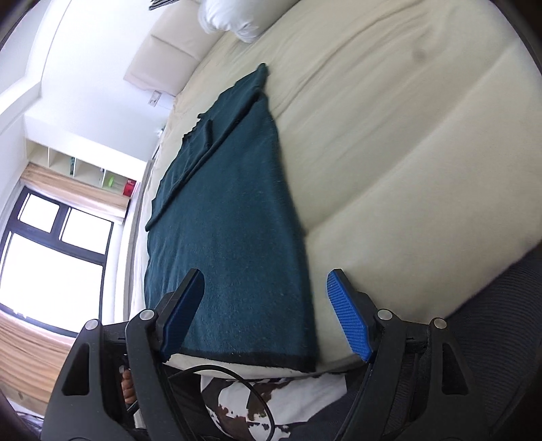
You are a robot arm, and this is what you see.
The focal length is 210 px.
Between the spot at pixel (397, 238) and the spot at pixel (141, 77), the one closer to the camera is the spot at pixel (397, 238).
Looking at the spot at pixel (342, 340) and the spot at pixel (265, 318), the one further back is the spot at pixel (265, 318).
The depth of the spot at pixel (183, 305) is 3 inches.
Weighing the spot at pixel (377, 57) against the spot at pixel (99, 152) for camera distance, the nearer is the spot at pixel (377, 57).
